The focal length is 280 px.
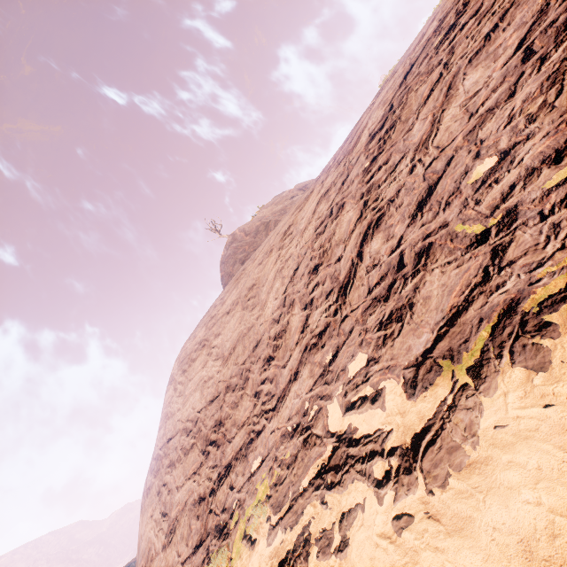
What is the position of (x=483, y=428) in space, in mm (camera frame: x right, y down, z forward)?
(1350, 979, 1916)

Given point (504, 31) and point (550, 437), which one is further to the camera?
point (504, 31)

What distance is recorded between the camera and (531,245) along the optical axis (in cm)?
248

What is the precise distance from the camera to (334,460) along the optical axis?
344 cm

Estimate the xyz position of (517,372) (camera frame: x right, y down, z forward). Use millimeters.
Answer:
(1578, 600, 1909)

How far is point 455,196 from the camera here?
3.79m

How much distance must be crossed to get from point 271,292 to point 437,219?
6.91 meters

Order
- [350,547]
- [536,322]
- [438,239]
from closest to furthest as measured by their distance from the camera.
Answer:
[536,322], [350,547], [438,239]

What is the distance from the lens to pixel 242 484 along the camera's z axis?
624 cm

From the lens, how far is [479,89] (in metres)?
4.34

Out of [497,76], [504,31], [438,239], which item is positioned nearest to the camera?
[438,239]

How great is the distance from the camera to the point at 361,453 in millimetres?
2994

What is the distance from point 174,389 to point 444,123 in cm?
1504

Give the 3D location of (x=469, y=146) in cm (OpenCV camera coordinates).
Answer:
(260, -191, 396)

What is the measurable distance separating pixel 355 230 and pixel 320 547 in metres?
5.38

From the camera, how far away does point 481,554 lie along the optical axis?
4.77 ft

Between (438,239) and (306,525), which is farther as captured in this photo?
(438,239)

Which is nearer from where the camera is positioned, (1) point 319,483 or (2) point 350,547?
(2) point 350,547

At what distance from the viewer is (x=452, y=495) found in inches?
72.1

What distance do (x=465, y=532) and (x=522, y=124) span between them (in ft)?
13.0

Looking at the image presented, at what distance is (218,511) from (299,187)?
30.5 meters

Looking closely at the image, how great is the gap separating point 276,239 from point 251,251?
1352 cm

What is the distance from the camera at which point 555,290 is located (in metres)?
2.04
